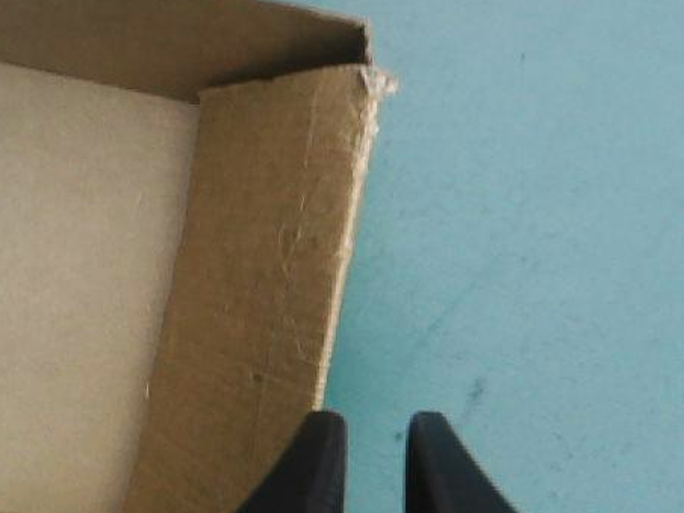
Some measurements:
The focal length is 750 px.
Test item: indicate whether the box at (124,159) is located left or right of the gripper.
Left.
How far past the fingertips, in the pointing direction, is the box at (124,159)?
0.186 m.
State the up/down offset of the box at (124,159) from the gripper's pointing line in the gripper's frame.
0.010 m up.
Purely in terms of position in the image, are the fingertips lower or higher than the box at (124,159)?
Lower.
